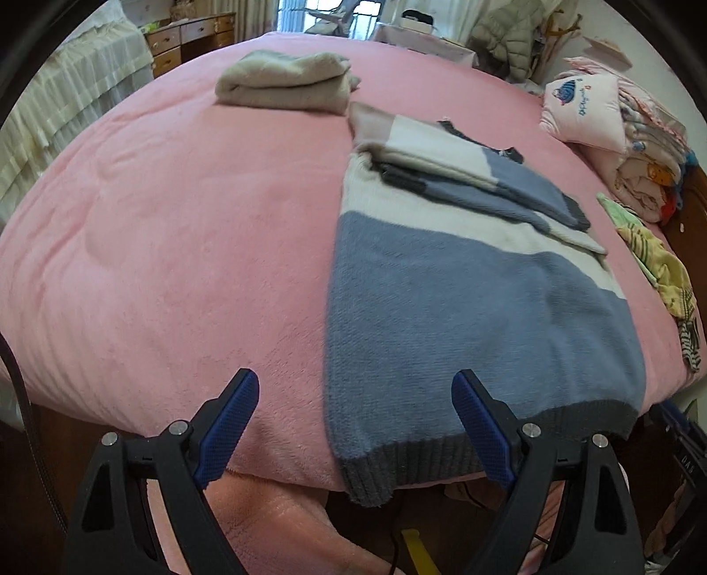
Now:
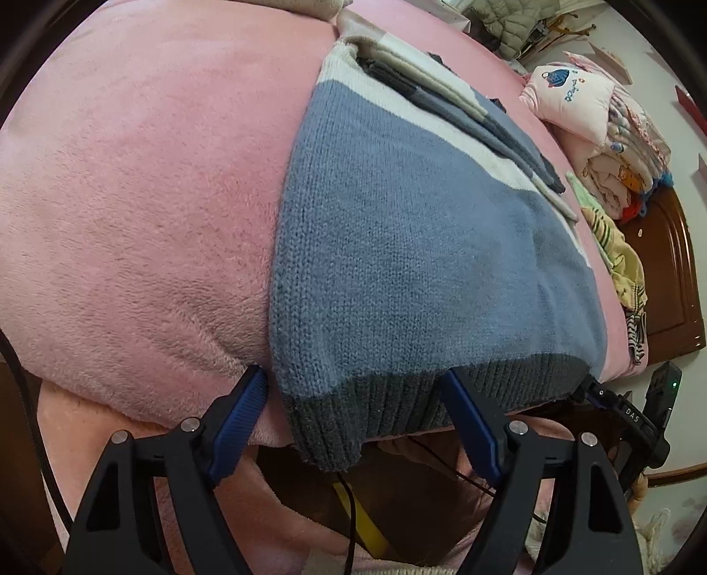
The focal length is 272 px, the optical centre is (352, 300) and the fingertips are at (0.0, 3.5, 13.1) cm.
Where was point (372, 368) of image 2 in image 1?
[394, 439]
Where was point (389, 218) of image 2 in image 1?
[401, 336]
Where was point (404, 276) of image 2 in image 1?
[413, 377]
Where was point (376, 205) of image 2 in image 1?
[391, 327]
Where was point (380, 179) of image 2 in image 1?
[394, 304]
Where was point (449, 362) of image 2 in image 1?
[454, 431]
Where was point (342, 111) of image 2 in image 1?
[360, 248]
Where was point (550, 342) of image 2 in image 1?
[563, 396]
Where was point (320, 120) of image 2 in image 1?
[343, 266]
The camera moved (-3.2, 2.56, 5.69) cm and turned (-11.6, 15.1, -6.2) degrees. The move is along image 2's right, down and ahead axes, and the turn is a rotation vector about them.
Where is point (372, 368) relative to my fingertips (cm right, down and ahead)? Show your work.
In image 1: (394, 439)
Lens distortion: significant, but it mostly cancels in the depth
Without the rotation = (394, 439) rotated by (11.6, -15.1, 6.2) degrees = (310, 375)
Shift in x = 310 − 372 = -62 px
Pixels from centre = 310 − 352 = -42 px
Depth = (focal length × move right − pixels from centre × move ahead) ÷ shift = (272 × (-3.2) − (-42) × 5.69) ÷ (-62) = (-870.4 − (-238.98)) ÷ (-62) = -631.42 ÷ (-62) = 10.2 cm
Right of the camera = (x − centre x) × depth ÷ focal length = (372 − 352) × 10.2 ÷ 272 = 0.8 cm
Down from the camera = (y − centre y) × depth ÷ focal length = (368 − 300) × 10.2 ÷ 272 = 2.5 cm
From the fingertips = (right, down, depth) − fingertips = (0.8, 2.5, 10.2) − (0.0, 3.5, 13.1) = (0.8, -1.0, -2.9) cm
Between the fingers? maybe
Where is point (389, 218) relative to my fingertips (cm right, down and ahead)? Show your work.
In image 1: (401, 336)
Lens distortion: small
Without the rotation = (401, 336) rotated by (11.6, -15.1, 6.2) degrees = (327, 282)
Shift in y = 282 − 218 = 64 px
Pixels from centre = 282 − 300 = -18 px
Depth = (focal length × move down − pixels from centre × move ahead) ÷ shift = (272 × 2.56 − (-18) × 5.69) ÷ 64 = (696.32 − (-102.42)) ÷ 64 = 798.74 ÷ 64 = 12.5 cm
Right of the camera ≈ 1.8 cm
Down from the camera ≈ -3.9 cm
From the fingertips = (right, down, depth) − fingertips = (1.8, -3.9, 12.5) − (0.0, 3.5, 13.1) = (1.8, -7.4, -0.6) cm
Between the fingers? no
